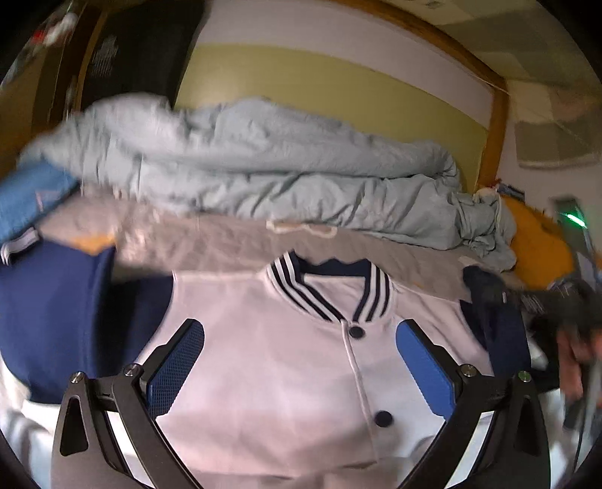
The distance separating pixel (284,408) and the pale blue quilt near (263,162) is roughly 435 mm.
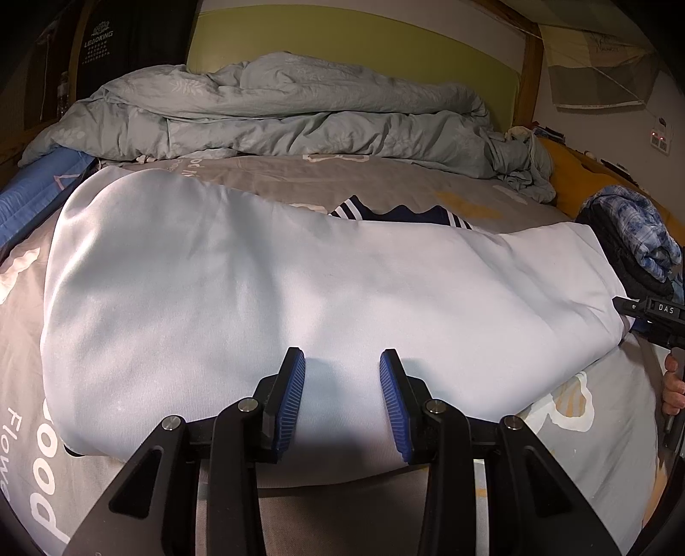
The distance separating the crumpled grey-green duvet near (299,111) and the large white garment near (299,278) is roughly 528 mm.
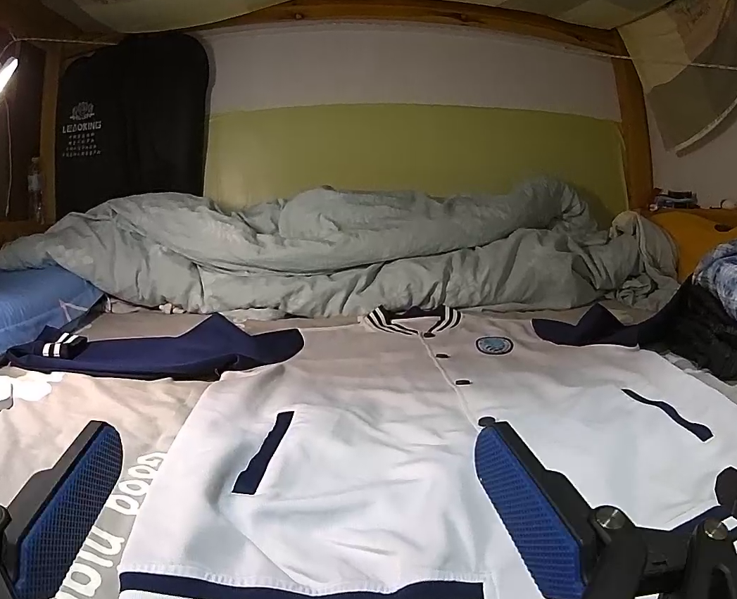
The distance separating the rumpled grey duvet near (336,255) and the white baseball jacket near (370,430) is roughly 534 mm.
